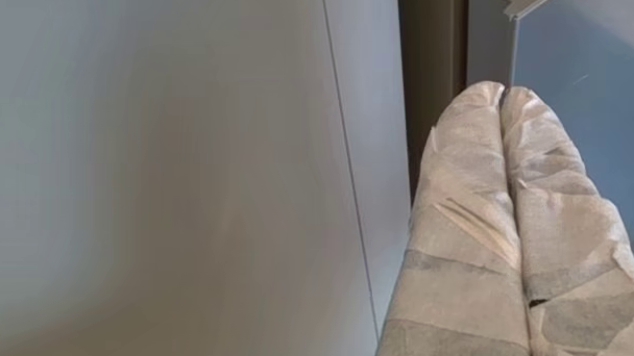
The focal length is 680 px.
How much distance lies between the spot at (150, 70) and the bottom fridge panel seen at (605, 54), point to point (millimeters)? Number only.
428
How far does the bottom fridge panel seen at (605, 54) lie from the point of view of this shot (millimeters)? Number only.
617
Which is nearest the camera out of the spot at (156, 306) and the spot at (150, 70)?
spot at (150, 70)
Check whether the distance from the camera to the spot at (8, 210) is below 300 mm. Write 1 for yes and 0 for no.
0
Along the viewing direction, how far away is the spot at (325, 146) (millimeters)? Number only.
560
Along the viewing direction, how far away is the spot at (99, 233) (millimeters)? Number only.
453
